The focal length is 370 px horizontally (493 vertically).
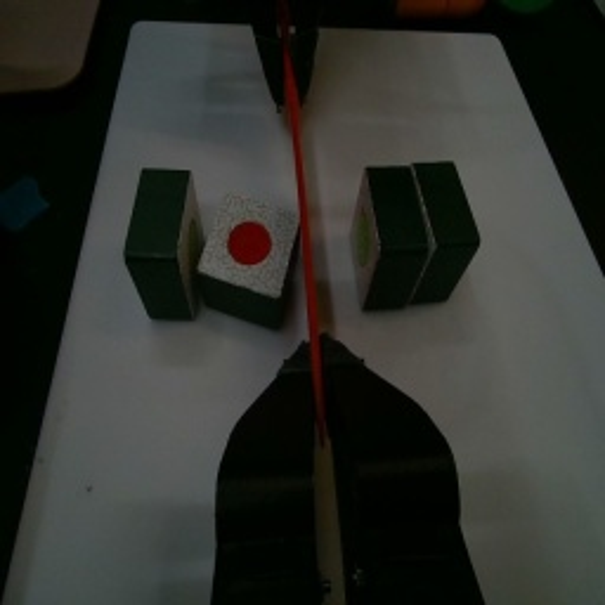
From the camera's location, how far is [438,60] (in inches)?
9.09

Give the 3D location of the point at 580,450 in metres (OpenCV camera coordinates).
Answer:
(0.110, 0.044, 0.143)

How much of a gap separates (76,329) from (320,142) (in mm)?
135

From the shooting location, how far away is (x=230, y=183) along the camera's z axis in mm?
182

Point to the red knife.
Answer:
(303, 202)

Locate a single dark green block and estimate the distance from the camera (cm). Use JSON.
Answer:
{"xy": [161, 239], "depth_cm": 12.6}

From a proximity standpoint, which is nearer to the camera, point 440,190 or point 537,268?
point 440,190

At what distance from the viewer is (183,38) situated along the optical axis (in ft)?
0.728

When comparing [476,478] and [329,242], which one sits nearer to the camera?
[476,478]

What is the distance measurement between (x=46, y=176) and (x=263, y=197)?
0.109m

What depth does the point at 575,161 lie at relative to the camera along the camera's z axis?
0.208 meters

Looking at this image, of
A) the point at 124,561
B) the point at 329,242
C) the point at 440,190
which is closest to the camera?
the point at 124,561

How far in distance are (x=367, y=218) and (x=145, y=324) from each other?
3.82 inches

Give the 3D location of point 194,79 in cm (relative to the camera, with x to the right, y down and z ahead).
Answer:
(-6.3, -9.7, 20.9)

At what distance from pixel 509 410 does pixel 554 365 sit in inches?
1.15

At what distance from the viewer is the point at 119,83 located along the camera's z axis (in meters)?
0.204

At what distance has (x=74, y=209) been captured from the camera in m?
0.173

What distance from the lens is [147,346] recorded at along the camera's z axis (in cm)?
14.8

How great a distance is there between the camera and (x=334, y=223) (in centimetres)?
17.8

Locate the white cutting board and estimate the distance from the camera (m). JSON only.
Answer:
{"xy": [542, 355], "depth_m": 0.158}
